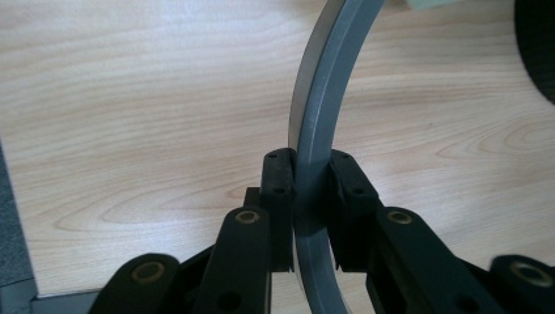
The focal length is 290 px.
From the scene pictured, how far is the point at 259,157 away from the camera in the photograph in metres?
0.220

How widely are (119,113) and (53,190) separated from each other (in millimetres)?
68

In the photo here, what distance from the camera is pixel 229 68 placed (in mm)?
210

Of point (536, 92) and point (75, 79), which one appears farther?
point (536, 92)

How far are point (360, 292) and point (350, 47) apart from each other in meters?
0.230

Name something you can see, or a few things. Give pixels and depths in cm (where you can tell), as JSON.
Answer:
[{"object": "wooden table", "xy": [131, 118], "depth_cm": 19.8}, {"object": "grey ring", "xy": [321, 98]}]

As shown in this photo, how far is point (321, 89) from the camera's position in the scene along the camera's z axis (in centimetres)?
8.4

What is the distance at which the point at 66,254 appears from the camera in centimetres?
19.5

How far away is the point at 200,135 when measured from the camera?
0.209 meters

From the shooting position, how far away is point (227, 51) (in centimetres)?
20.8

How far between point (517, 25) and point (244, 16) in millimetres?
250

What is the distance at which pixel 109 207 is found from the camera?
0.199m

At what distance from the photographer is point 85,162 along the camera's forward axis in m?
0.194

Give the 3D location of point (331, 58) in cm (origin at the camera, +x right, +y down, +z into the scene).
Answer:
(1.6, -2.9, 8.2)

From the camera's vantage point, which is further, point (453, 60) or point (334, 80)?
point (453, 60)

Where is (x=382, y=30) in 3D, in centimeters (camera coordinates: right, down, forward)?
(8.7, -10.5, 23.4)

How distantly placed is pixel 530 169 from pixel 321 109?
1.007ft

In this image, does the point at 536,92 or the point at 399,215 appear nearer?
the point at 399,215
